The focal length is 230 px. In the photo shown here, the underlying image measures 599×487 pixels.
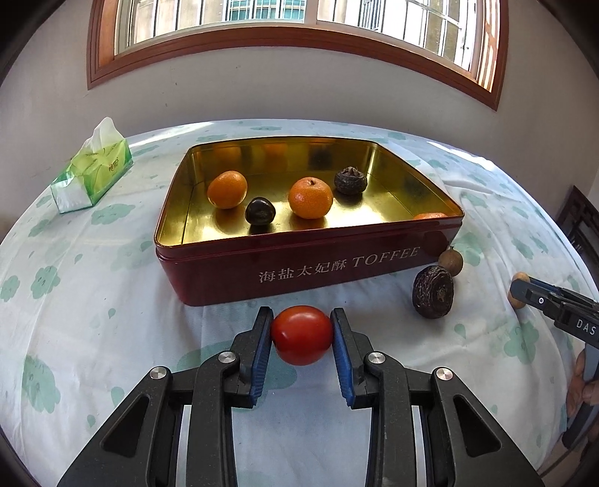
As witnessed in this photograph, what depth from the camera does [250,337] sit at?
0.302 ft

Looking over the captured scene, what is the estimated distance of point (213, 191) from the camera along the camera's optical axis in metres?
0.19

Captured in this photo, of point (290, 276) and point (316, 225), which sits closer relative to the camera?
point (290, 276)

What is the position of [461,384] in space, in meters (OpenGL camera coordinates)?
(0.056, -0.045, -0.056)

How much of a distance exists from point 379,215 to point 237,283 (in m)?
0.16

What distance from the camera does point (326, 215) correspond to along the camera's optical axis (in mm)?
219

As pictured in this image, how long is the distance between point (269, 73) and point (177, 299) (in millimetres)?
647

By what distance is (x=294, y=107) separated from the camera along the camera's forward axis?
0.58 m

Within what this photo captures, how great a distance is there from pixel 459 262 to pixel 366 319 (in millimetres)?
100

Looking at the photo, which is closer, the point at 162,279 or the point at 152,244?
the point at 162,279

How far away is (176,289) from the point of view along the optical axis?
0.13 metres

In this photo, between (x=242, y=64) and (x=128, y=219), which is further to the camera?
(x=242, y=64)

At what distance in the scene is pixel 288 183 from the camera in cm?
25.7

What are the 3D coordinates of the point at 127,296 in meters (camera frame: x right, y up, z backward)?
(-0.128, -0.031, -0.134)

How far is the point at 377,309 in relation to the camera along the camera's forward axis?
0.15m

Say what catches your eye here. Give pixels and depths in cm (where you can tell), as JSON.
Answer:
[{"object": "tomato", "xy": [301, 335], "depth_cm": 9.9}, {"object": "wrinkled dark fruit", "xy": [350, 181], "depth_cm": 23.7}, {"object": "small dark fruit", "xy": [260, 211], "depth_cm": 18.6}, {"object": "green tissue pack", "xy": [94, 172]}, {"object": "red tin", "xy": [300, 266], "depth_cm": 13.6}]

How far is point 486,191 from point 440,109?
0.46m

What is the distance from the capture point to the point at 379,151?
26.4cm
